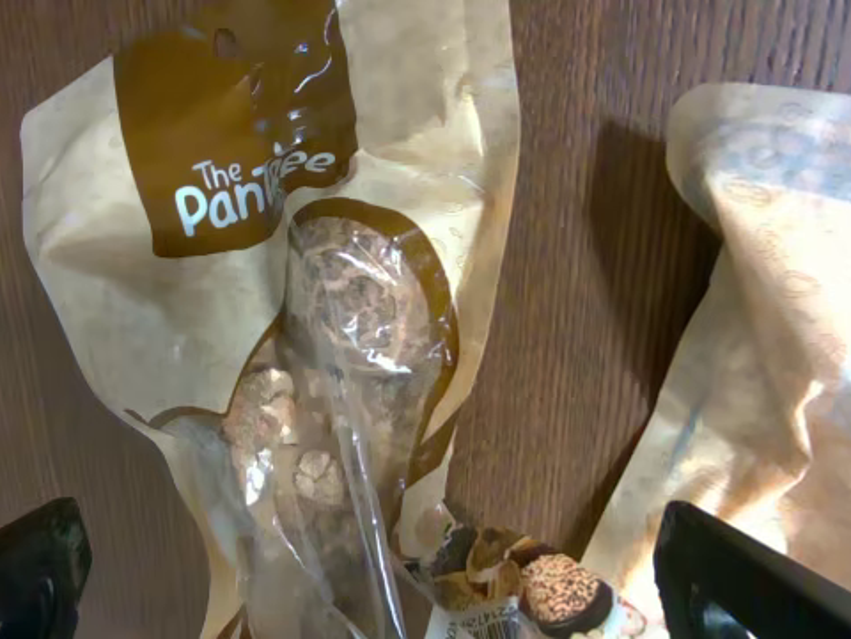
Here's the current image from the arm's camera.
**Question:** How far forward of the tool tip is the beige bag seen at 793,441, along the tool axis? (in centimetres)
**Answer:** 3.3 centimetres

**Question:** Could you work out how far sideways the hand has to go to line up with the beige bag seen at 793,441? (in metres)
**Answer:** right: 0.093 metres

